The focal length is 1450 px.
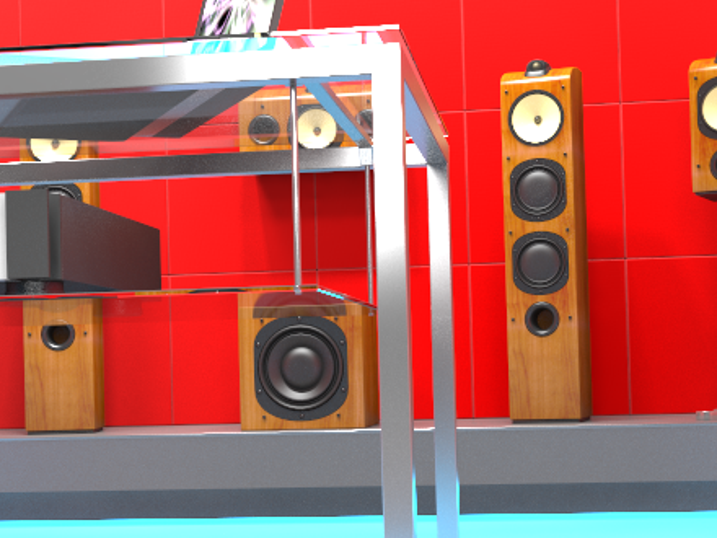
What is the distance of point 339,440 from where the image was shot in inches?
154

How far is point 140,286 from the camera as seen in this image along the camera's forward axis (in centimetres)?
153

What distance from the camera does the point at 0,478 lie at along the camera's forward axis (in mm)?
4035

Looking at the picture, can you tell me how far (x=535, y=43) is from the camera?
4.71m

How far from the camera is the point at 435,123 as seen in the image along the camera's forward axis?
1543 mm

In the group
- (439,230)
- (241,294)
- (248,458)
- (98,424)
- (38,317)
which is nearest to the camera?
(241,294)

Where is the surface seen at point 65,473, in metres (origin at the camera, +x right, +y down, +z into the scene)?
(-0.82, 0.57, 4.01)

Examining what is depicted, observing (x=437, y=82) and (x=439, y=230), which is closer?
(x=439, y=230)

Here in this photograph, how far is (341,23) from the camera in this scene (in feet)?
15.7

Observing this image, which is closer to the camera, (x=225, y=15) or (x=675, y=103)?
(x=225, y=15)

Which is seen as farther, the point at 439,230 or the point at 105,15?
the point at 105,15

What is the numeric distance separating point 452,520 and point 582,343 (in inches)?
100

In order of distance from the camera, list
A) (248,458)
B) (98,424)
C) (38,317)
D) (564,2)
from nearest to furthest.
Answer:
(38,317)
(248,458)
(98,424)
(564,2)

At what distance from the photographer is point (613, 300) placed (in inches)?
182

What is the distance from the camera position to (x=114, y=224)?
145 centimetres

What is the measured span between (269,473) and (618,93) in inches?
67.6

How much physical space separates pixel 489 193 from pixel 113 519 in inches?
62.4

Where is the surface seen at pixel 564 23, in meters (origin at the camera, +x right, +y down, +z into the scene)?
(0.66, -0.79, 4.70)

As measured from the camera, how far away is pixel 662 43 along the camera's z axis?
15.3ft

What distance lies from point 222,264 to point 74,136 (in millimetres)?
3145

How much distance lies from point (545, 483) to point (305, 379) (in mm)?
753

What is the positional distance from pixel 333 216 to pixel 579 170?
906 millimetres

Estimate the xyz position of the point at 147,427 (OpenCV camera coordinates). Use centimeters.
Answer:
(-68, 51, 462)
